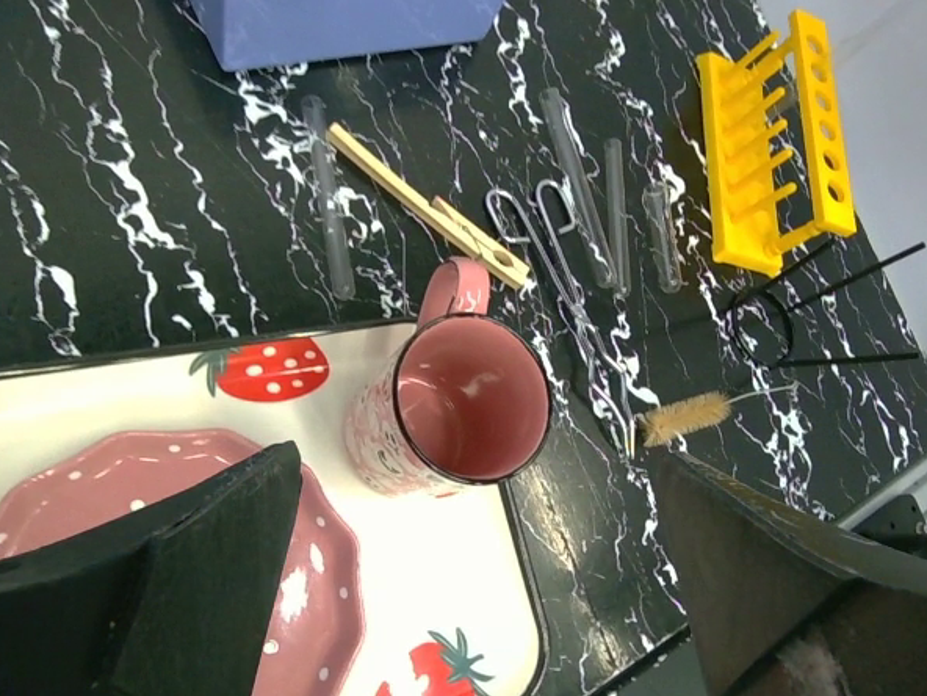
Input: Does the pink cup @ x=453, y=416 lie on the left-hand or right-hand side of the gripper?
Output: left
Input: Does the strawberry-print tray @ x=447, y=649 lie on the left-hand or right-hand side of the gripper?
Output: left
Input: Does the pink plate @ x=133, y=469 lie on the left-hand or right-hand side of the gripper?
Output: left
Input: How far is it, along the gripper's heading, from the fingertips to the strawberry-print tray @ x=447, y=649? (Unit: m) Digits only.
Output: 0.038
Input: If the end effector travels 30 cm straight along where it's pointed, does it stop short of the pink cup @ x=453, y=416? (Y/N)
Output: N.
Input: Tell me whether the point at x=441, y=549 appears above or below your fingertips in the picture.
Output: Below.
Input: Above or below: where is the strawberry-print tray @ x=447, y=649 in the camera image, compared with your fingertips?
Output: Below.
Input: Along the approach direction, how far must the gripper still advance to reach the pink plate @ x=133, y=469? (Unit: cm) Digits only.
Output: 9.1
